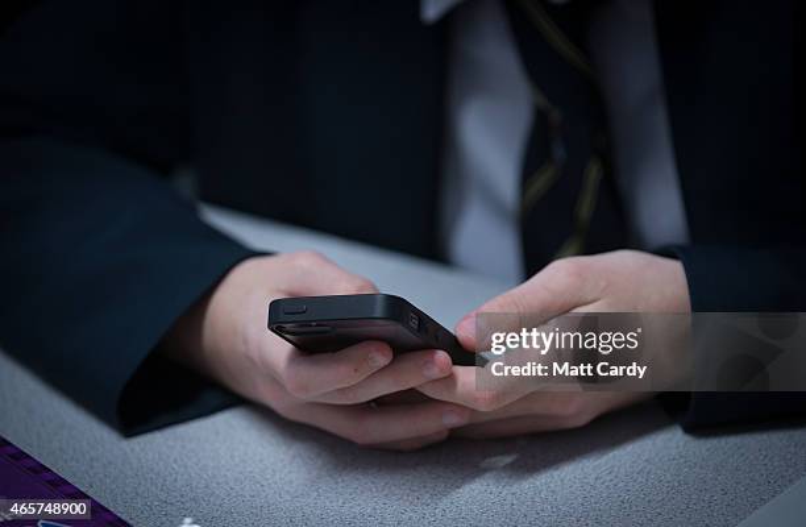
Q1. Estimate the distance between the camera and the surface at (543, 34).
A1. Around 76.9 centimetres.

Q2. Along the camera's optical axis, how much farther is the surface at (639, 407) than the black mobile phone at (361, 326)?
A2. Around 11.0 centimetres.

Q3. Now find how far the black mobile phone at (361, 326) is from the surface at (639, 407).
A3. Around 18.7 centimetres.

